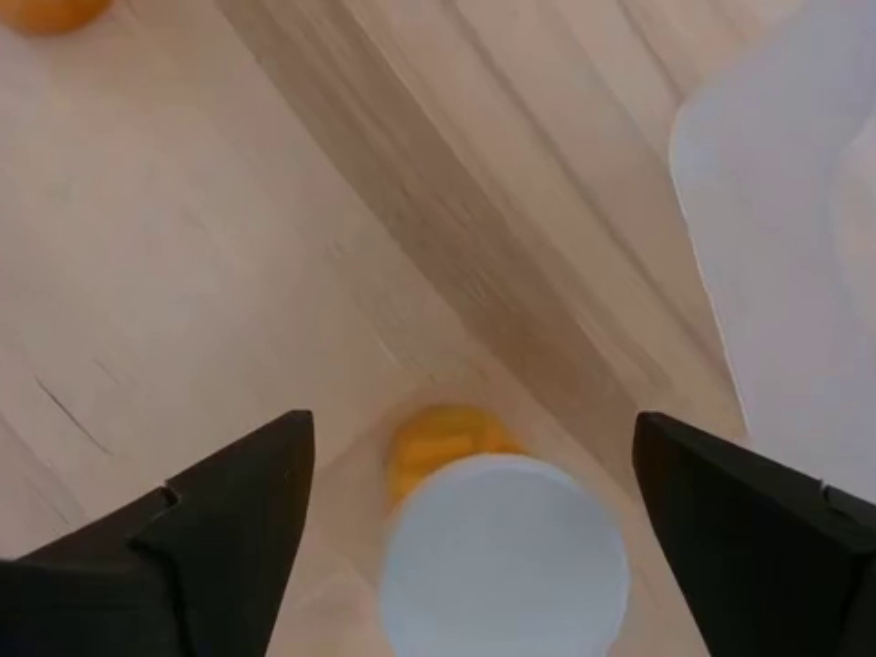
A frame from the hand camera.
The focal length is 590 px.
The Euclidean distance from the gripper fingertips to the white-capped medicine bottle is 0.8 inches.
